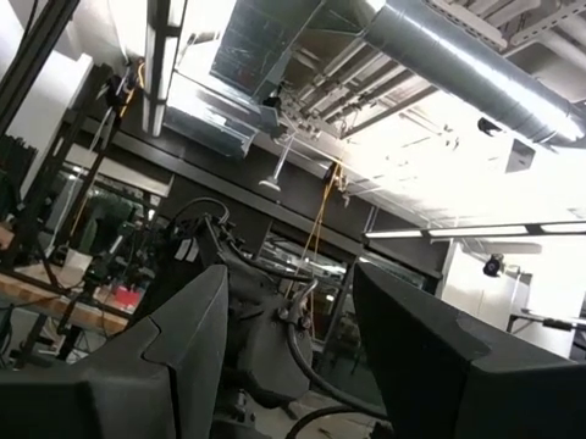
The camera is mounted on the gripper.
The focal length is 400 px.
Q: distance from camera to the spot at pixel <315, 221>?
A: 5.30 m
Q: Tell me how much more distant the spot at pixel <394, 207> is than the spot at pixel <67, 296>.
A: 3.69 m
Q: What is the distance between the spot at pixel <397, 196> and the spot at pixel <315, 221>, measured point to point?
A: 1.09 m
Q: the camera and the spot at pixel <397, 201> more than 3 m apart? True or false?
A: true
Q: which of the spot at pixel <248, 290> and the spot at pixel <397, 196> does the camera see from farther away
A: the spot at pixel <397, 196>
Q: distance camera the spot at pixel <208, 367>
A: 0.08 m
